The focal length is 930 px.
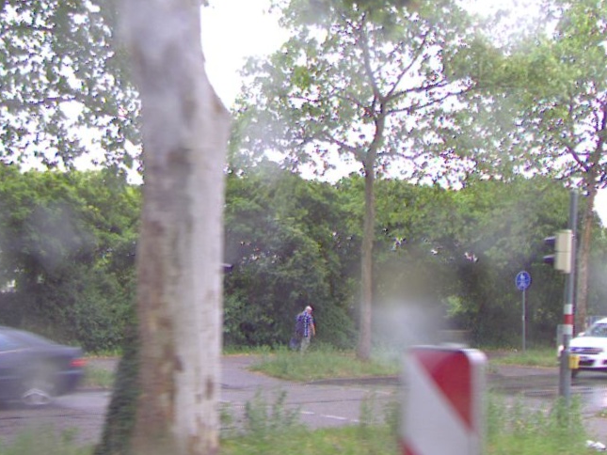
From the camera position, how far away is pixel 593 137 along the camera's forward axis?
3315 centimetres

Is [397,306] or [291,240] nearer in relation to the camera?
[291,240]

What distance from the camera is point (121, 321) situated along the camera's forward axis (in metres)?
6.29

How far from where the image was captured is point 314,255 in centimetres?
3159

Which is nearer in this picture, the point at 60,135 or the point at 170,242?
the point at 170,242

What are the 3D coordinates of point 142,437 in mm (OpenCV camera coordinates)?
(-1073, 1347, 6047)

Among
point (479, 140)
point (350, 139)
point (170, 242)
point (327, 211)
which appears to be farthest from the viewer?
point (327, 211)

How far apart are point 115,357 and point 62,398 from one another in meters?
9.52

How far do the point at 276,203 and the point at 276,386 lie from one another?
17.4 meters

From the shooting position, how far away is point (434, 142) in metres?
30.2

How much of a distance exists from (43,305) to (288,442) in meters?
17.5

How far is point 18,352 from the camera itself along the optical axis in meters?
14.5

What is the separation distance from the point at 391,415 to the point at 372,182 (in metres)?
26.7

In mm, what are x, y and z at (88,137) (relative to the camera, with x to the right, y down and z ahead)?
(-5525, -2261, 23601)

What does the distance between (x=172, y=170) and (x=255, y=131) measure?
18635 mm

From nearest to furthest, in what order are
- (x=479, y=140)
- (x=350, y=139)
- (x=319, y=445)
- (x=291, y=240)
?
(x=319, y=445), (x=350, y=139), (x=479, y=140), (x=291, y=240)

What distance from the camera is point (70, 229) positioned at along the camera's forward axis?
1032 inches

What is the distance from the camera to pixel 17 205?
80.5 ft

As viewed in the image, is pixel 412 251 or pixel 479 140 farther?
pixel 412 251

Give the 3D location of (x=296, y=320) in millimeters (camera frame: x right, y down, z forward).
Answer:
(-277, 2806, 29450)

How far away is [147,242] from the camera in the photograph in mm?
6197

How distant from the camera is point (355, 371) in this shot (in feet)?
77.5

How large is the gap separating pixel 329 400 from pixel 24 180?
1287 cm
